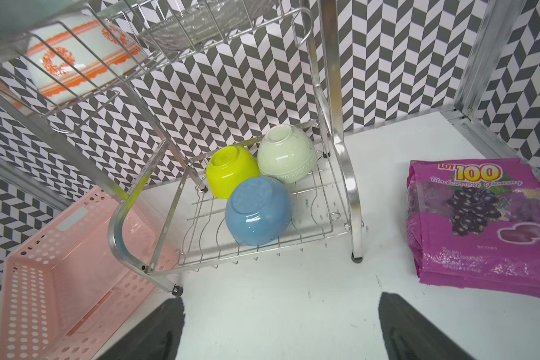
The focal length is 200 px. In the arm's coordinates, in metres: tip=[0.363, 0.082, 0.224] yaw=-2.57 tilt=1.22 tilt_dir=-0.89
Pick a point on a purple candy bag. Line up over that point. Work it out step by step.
Purple candy bag: at (472, 223)
Spot straight below the gripper: (313, 351)
Gap right in the image ≈ 0.204 m
Gap up in the image ≈ 0.099 m
Image right, in the arm's axes = (cos(yaw), sin(yaw)) = (cos(-2.57), sin(-2.57)) = (-0.841, -0.541)
Image up, in the arm's axes = (-sin(yaw), cos(yaw)) = (0.541, -0.841)
Move = gap right × image right + gap up × image up = 0.204 × (-0.841, -0.541) + 0.099 × (0.541, -0.841) = (-0.118, -0.194) m
Target = tip + move = (0.363, 0.082) + (-0.118, -0.194) = (0.245, -0.112) m
Length of the move = √((-0.118)² + (-0.194)²) = 0.227 m
Already lined up (within 0.02 m)? 0.227 ≥ 0.02, so no
